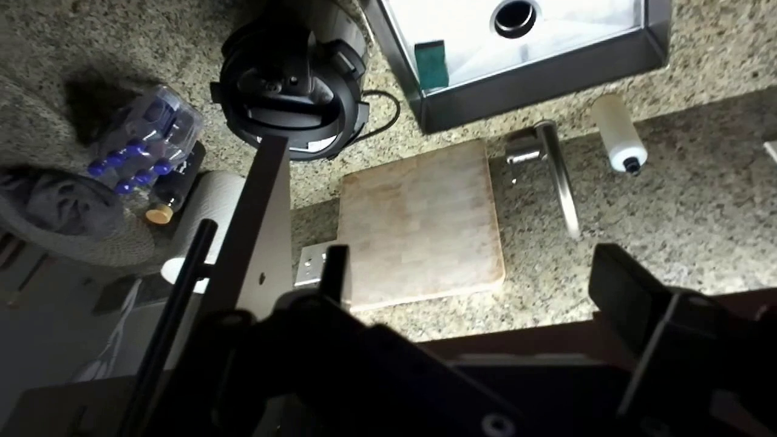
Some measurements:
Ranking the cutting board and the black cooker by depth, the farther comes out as the cutting board.
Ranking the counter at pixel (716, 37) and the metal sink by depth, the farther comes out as the metal sink.
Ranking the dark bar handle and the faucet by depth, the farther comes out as the faucet.
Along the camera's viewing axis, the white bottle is 91cm out.
